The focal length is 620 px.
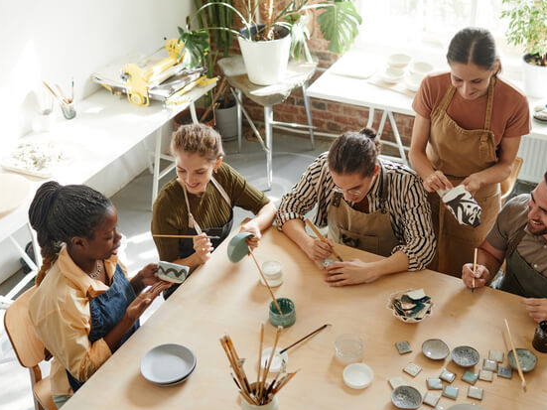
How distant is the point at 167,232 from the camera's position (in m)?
2.62

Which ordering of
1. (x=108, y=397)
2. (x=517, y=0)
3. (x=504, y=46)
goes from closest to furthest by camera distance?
(x=108, y=397)
(x=517, y=0)
(x=504, y=46)

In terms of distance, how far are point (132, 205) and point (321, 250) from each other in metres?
2.36

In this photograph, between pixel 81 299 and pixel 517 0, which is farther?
pixel 517 0

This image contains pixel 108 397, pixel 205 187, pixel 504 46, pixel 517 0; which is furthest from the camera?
pixel 504 46

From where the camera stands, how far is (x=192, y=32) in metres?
4.09

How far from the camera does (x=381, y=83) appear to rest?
161 inches

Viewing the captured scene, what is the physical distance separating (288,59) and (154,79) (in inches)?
39.1

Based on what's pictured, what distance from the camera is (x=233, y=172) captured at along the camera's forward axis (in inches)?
108

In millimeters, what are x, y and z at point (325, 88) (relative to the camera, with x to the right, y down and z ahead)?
(342, -768, 4071)

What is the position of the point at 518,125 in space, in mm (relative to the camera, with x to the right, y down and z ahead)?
(1081, -350, 2671)

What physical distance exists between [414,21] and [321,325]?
10.4ft

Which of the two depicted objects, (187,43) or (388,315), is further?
(187,43)

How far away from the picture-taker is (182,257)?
2.79 metres

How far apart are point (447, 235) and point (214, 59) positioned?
9.43ft

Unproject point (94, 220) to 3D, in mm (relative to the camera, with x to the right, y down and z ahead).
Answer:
(-576, 51, 2030)

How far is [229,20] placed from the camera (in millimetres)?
4837

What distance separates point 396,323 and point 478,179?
35.3 inches

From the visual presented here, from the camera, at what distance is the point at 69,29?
3865 millimetres

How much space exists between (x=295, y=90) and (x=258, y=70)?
970mm

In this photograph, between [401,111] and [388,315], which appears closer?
[388,315]

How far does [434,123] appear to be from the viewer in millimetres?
2829

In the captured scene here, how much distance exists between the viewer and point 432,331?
212 cm
